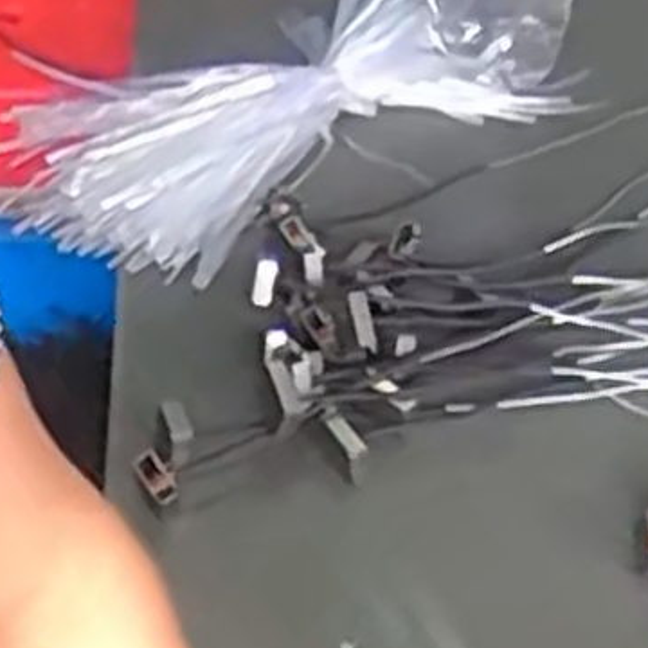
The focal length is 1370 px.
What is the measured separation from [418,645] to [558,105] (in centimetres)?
49.3

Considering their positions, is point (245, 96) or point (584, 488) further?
point (245, 96)

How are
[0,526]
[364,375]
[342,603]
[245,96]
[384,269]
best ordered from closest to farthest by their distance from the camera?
[0,526] → [342,603] → [364,375] → [384,269] → [245,96]

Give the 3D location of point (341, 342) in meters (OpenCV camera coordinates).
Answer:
(0.010, 0.010, 0.781)

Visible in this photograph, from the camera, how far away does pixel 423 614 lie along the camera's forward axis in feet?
2.266

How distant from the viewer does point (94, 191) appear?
2.840 ft

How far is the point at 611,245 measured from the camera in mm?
889

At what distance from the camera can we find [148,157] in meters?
0.884

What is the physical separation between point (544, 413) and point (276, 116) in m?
0.293

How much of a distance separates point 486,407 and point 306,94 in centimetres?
29.1

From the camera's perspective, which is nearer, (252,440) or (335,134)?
(252,440)

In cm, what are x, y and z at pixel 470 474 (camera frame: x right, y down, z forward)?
(8.0, 8.2, 75.6)

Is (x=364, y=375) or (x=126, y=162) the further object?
(x=126, y=162)

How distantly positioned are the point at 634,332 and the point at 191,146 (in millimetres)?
312

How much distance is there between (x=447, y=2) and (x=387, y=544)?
461mm

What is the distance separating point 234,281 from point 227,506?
0.184m

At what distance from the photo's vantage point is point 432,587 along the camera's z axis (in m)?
0.703

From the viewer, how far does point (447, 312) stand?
32.63 inches

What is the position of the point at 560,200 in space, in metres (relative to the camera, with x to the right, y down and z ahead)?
(0.167, -0.087, 0.960)

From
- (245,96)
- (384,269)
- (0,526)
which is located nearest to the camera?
(0,526)

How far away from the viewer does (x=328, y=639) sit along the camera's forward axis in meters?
0.673

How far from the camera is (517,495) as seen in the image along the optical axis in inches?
29.43

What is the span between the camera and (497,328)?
812 millimetres
